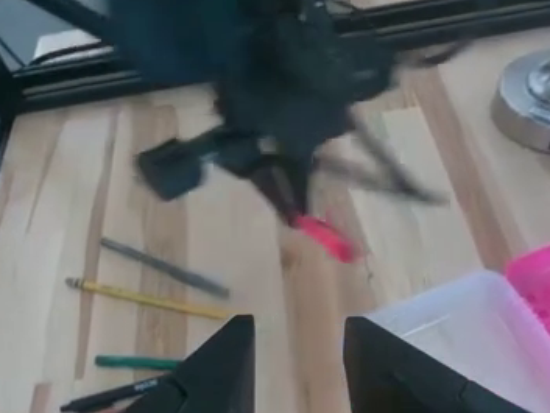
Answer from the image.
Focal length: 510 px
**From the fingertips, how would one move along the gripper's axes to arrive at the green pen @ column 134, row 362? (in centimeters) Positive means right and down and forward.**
(-11.1, 18.3, 26.9)

